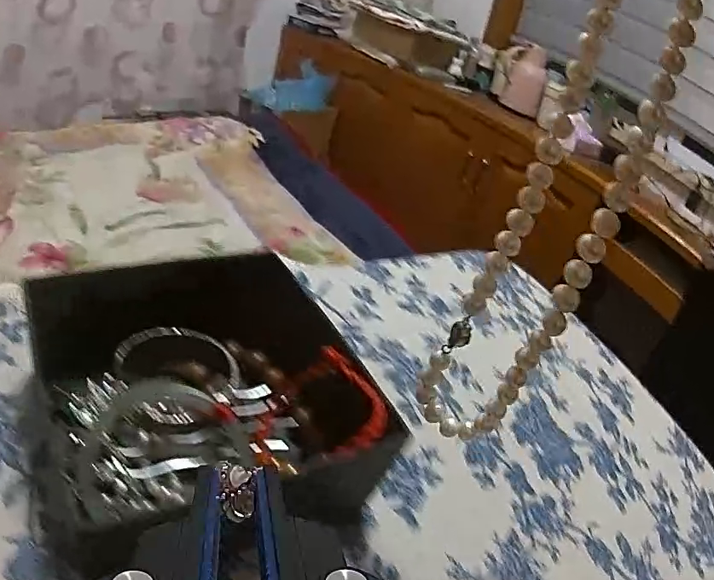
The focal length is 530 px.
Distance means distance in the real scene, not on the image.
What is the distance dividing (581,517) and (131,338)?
0.870 feet

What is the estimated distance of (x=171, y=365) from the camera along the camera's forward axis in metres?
0.25

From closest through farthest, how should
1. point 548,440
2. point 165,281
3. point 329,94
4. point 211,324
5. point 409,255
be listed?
point 165,281
point 211,324
point 548,440
point 409,255
point 329,94

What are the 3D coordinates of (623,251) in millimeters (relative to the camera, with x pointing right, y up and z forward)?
(684, 113, 1216)

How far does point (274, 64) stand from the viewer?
2167mm

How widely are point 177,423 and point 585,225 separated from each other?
1300 mm

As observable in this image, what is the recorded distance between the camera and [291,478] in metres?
0.16

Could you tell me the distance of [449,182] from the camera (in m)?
1.60

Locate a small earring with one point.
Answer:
(240, 492)

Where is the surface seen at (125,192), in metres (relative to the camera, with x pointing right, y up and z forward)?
(-0.452, 0.205, 0.966)

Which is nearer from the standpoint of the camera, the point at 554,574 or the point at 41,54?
the point at 554,574

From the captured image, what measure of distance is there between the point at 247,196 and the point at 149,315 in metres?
0.88

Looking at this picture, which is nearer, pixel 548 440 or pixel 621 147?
pixel 548 440

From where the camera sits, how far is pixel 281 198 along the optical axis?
3.667ft

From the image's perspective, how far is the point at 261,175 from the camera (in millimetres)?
1181

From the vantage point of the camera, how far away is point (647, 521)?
0.28 m

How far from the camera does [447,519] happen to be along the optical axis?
0.24 meters

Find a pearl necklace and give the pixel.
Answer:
(594, 130)

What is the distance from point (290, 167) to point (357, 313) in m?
0.97
